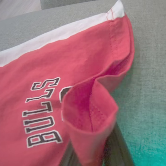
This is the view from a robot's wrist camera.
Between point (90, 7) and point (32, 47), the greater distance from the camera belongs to point (90, 7).
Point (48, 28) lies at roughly 18.2cm from the camera.
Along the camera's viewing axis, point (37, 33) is 18.7cm out.
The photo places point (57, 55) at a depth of 11.5cm.
